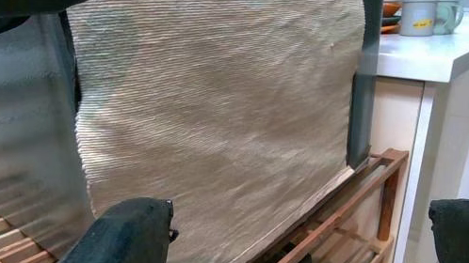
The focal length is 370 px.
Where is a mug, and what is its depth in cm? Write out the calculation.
Location: (450, 12)
Opposite edges: (436, 16), (460, 20)
Size in the image = √((460 − 436)² + (20 − 16)²) = 24 px
Physical size ≈ 6.0 cm
Distance = focal length × physical size ÷ size in the image = 370 × 6.0 ÷ 24 = 92.5 cm
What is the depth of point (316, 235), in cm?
42.8
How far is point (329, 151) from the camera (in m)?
0.432
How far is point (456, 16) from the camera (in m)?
0.890
